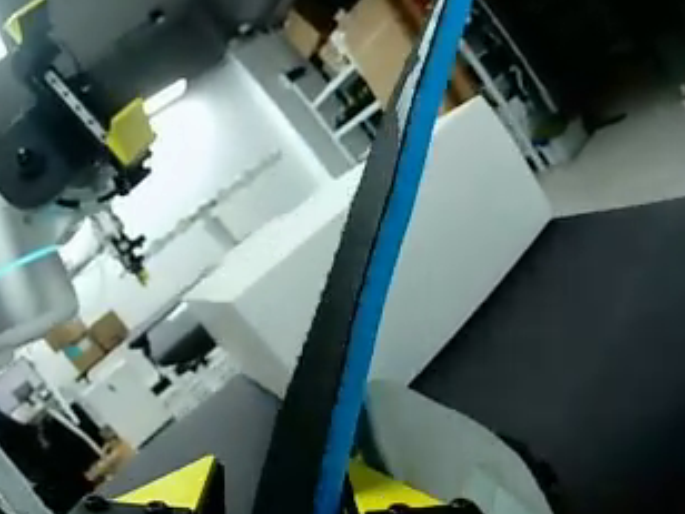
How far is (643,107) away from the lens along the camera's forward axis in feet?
9.290

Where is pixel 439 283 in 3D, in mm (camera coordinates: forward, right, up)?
(380, 79, -21)

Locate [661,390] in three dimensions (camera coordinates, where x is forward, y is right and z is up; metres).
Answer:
(0.194, 0.166, -0.063)

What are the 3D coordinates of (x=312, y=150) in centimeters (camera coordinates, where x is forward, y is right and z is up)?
(521.6, -32.2, 120.5)

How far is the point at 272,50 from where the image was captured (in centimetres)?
512.2

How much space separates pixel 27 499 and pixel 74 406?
2759 millimetres

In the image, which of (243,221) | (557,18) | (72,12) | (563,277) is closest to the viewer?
(563,277)

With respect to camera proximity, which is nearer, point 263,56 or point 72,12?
point 72,12

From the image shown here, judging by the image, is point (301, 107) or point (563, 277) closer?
point (563, 277)

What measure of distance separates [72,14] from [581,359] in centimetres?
452.4

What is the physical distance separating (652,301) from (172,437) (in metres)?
0.609

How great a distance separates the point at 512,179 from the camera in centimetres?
42.8

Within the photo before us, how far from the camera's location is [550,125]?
3125 mm

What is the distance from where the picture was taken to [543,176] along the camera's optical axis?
3.071m

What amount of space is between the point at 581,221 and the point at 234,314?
0.327 m

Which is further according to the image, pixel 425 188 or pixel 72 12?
pixel 72 12

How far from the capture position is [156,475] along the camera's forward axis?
1.679ft

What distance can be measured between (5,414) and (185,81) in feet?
12.789

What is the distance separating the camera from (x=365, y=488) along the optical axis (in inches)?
3.80

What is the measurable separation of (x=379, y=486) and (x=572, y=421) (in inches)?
6.83

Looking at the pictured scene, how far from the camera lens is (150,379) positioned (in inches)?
136.99

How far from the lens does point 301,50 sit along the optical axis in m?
4.891

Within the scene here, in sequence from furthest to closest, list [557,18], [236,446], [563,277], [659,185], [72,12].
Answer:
[557,18], [72,12], [659,185], [236,446], [563,277]
